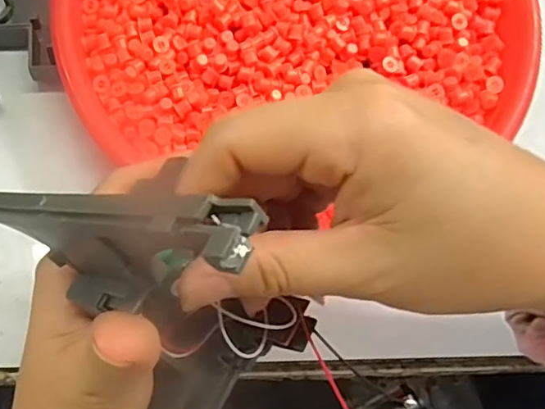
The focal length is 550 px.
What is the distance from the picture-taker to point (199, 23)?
0.301 m

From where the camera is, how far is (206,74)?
0.298 m

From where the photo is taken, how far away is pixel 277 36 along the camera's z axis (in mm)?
308

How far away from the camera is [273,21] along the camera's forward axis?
0.308 m

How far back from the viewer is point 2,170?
0.278 m

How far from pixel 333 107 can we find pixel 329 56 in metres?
0.188

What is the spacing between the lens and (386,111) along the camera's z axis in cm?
14.5

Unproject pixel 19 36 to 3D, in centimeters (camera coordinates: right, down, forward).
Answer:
(-14.6, -9.6, 29.5)

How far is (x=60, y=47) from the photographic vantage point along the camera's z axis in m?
0.274

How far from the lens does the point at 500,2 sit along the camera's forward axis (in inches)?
13.61

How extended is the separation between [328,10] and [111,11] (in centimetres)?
12.0

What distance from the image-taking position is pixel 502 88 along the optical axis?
32.8 cm

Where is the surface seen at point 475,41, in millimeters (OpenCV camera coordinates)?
(106, -89, 344)

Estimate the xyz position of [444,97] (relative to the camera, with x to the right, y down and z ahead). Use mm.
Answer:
(86, -56, 327)
